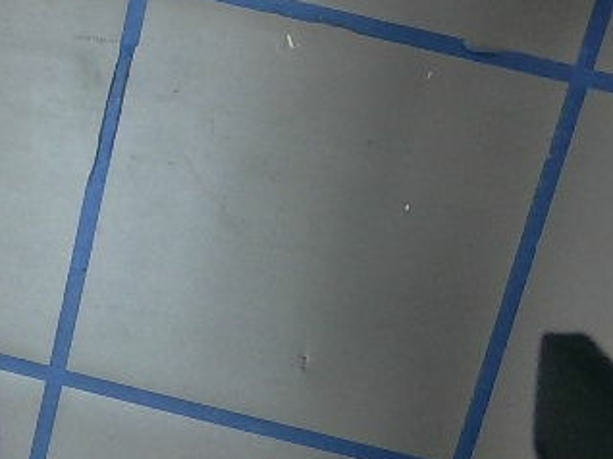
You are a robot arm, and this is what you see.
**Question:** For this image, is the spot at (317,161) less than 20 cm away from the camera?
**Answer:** no

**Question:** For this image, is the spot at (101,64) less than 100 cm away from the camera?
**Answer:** yes

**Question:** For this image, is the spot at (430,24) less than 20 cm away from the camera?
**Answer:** no

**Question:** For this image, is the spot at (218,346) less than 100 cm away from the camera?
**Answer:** yes

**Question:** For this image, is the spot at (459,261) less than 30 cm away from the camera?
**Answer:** no

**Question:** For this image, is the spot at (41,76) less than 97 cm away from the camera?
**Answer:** yes

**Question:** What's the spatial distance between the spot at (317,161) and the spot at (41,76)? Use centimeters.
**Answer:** 15.8

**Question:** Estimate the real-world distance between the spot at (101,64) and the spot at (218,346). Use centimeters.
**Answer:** 17.3

